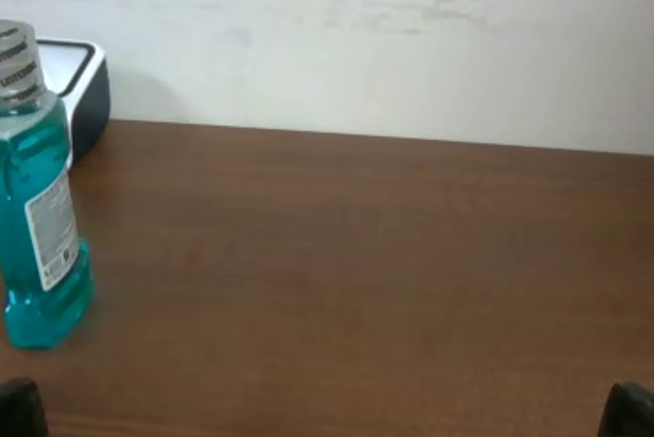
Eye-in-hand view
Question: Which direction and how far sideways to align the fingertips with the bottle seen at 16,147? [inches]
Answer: 6 to the left

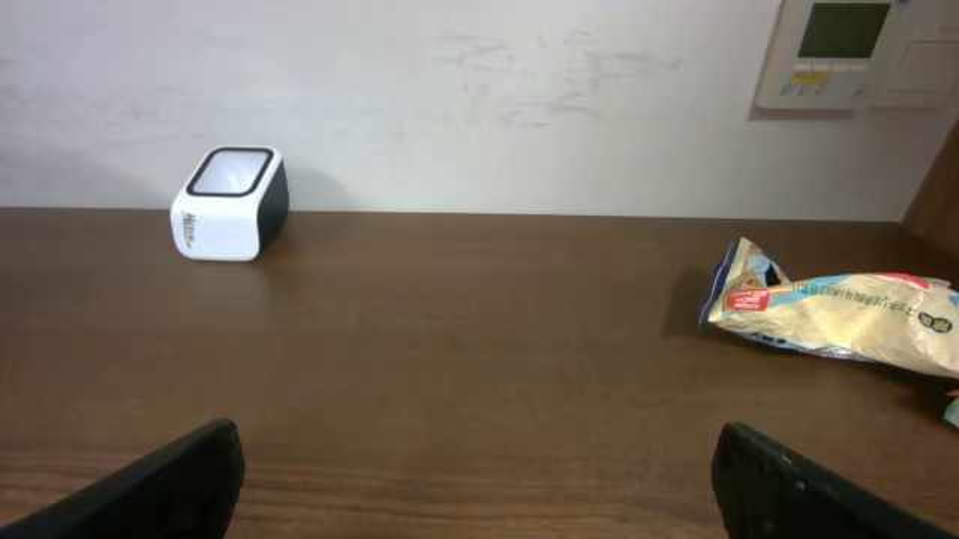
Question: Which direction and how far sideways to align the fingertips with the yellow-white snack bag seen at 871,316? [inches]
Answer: 11 to the right

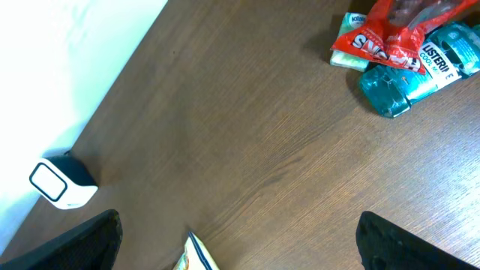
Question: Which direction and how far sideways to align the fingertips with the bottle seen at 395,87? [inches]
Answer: 8 to the right

